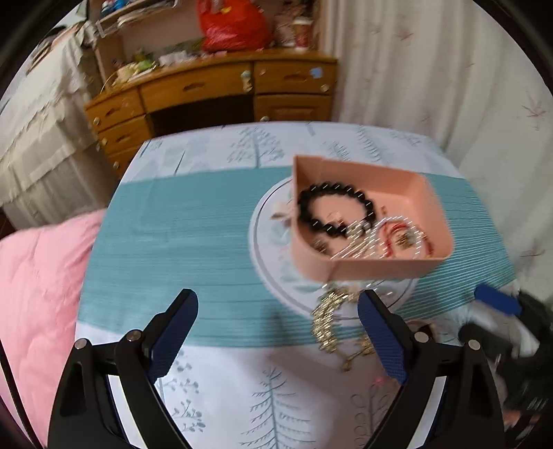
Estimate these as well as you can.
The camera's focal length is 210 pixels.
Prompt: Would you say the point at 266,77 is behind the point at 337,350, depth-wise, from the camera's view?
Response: Yes

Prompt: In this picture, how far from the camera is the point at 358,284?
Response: 193 mm

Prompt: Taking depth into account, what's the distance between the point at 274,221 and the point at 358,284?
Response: 112 mm

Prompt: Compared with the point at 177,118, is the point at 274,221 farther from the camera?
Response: No

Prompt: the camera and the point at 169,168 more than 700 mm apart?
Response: No

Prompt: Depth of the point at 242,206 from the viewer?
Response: 249 mm

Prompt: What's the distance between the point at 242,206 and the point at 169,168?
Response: 154 mm

